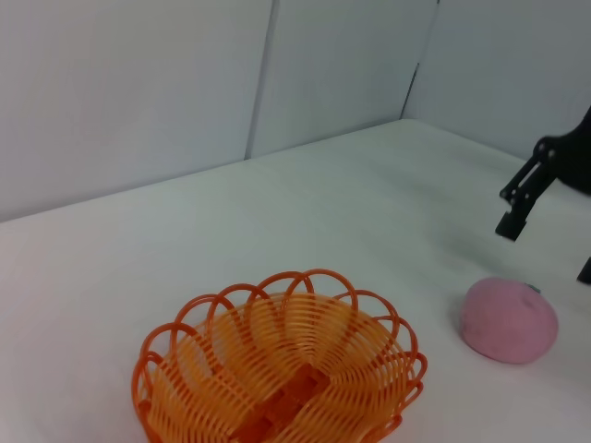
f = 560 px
The z-distance from the camera to the spot at x=176, y=85 is four hundred seventy-five millimetres.
From where the picture was taken, the spot at x=416, y=59 is about eight hundred twenty-one millimetres away.
Measured from the camera, the spot at x=232, y=192 is five hundred twenty-six millimetres away.
The distance of the spot at x=27, y=306 from the spot at x=416, y=59 is about six hundred fifty-six millimetres.
The spot at x=80, y=231 is at a depth of four hundred twenty-one millimetres.
The spot at x=524, y=357 sits three hundred seventy-seven millimetres from the camera.
As the crow flies, the spot at x=232, y=386 to the spot at x=80, y=231 is one hundred ninety-four millimetres.
